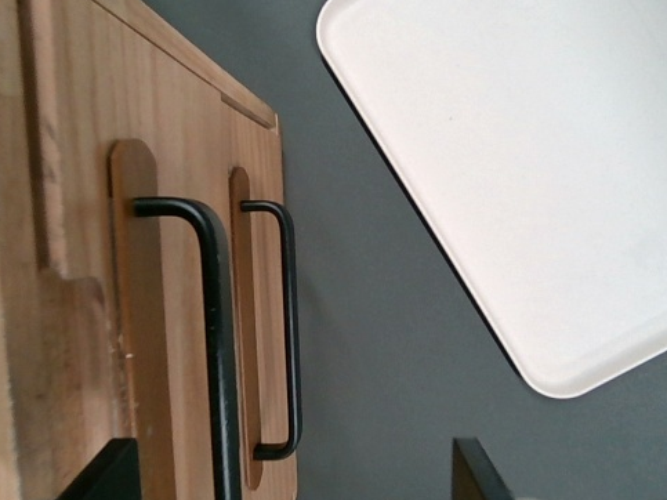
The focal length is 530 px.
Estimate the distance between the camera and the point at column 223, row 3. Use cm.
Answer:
45.8 centimetres
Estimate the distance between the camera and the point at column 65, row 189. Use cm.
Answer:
15.6 centimetres
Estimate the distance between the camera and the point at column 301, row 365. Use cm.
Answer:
47.0 centimetres
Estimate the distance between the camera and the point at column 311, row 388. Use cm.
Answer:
47.1 centimetres
